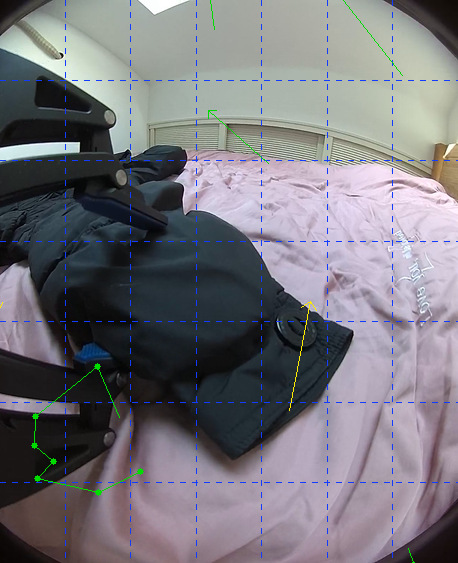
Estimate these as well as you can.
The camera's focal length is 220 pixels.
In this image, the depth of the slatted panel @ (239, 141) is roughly 1.288 metres.
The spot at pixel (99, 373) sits 0.065 metres from the camera.
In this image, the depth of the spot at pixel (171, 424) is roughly 0.084 metres.
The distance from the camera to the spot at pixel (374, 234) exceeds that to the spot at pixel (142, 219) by 0.201 metres.
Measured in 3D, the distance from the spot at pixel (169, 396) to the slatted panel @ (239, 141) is 1.575 metres.
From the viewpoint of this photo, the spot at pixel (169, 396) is 0.095 metres away.
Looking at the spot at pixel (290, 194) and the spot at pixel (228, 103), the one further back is the spot at pixel (228, 103).
